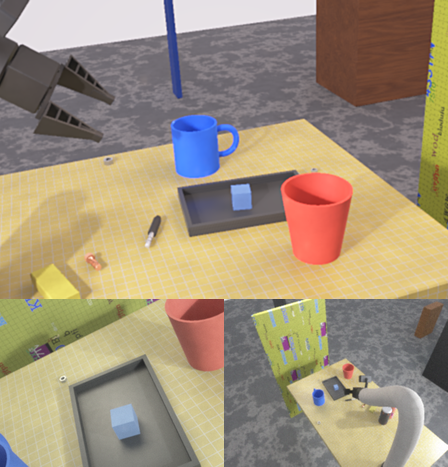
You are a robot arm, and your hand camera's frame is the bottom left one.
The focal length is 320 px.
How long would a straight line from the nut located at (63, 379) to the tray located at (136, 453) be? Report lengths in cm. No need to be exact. ~19 cm
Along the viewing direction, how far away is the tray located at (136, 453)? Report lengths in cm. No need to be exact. That's 36 cm.
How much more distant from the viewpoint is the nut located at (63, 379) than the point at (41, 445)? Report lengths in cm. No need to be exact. 8 cm more distance.
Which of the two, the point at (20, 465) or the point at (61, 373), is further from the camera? I'd go with the point at (61, 373).
